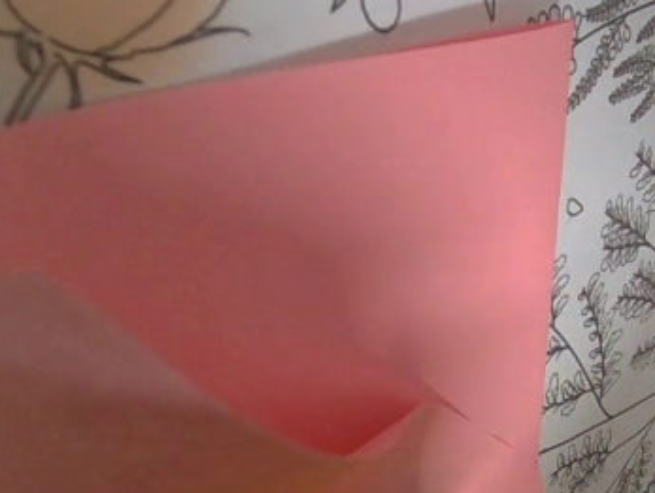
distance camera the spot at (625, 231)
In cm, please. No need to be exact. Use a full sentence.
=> From the lens, the spot at (625, 231) is about 11cm away.
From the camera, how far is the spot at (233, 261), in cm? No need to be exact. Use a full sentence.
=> The depth of the spot at (233, 261) is 6cm.
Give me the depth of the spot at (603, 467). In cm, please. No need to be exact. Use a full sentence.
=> The spot at (603, 467) has a depth from the camera of 13cm.
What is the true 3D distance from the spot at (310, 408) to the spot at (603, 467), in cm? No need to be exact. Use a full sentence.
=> The distance of the spot at (310, 408) from the spot at (603, 467) is about 8cm.
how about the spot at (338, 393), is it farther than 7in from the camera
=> No
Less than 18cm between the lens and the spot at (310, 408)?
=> Yes
